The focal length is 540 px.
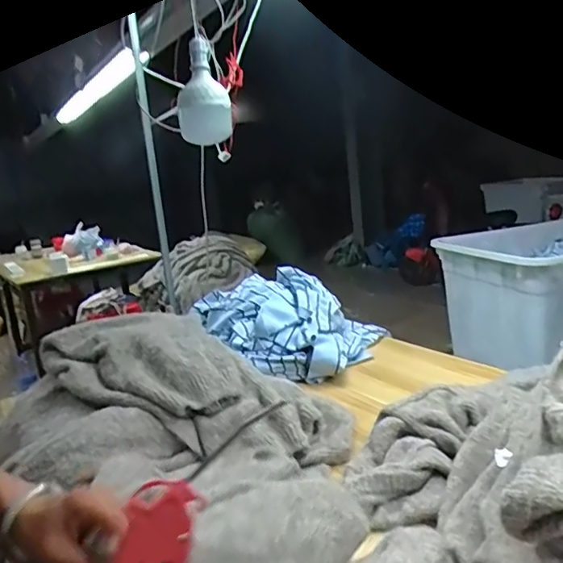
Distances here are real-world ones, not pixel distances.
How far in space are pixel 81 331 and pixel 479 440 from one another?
0.747 meters

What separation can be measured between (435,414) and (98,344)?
597 mm

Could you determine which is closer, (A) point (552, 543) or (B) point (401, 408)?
(A) point (552, 543)

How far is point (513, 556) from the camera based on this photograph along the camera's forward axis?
21.71 inches

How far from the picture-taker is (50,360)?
102.5 cm

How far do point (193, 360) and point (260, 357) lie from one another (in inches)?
14.07

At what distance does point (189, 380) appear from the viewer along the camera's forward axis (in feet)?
2.948

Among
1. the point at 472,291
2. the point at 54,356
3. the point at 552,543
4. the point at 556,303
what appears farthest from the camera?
the point at 472,291

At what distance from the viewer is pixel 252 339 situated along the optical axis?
1.281 meters

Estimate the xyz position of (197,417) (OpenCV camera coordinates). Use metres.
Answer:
(-0.136, 0.220, 0.866)

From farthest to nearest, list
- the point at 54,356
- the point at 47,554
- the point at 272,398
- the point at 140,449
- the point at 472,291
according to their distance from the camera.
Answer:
the point at 472,291
the point at 54,356
the point at 272,398
the point at 140,449
the point at 47,554

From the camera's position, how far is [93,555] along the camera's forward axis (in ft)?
1.576

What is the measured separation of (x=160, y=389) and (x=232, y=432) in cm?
13.7

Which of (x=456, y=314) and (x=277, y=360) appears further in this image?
(x=456, y=314)

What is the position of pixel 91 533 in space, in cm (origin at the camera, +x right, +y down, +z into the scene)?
(-17.2, 22.8, 48.3)

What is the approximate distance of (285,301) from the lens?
135.9 centimetres

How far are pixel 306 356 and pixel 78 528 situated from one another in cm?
83.1

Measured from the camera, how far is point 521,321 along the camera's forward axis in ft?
6.595

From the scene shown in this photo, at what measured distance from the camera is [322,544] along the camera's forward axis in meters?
0.524

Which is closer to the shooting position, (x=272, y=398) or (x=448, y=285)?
(x=272, y=398)

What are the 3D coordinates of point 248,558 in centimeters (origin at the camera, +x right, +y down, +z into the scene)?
(-2.9, 24.2, 46.7)

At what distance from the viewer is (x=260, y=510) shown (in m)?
0.523

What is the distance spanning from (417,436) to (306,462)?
189 mm
